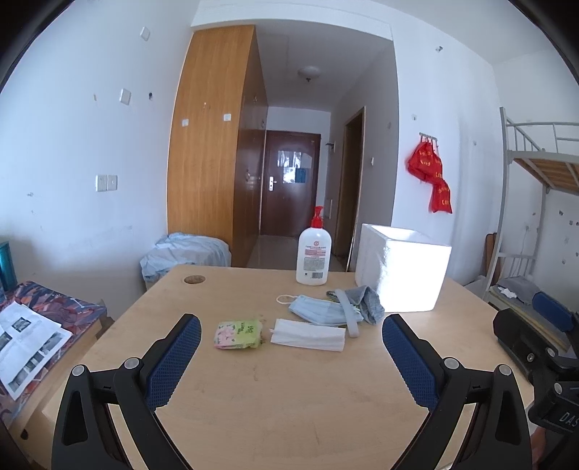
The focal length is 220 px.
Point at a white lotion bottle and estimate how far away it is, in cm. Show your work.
Location: (314, 245)
Edge pixels: (311, 284), (318, 206)
Size in the image = √((318 − 311)² + (284 − 206)²) = 78 px
Real size ≈ 19.1 cm
Distance from the camera = focal length × real size ÷ size in the image = 220 × 19.1 ÷ 78 = 53.9 cm
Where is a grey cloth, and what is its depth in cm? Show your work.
Location: (364, 297)
Edge pixels: (359, 308), (377, 294)
Size in the image = √((377 − 359)² + (308 − 294)²) = 23 px
Real size ≈ 4.4 cm
Distance from the camera = focal length × real size ÷ size in the image = 220 × 4.4 ÷ 23 = 42.1 cm
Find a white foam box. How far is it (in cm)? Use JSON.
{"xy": [401, 263], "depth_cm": 39.8}
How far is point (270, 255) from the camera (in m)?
3.12
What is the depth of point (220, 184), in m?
1.58
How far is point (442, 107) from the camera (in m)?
1.33
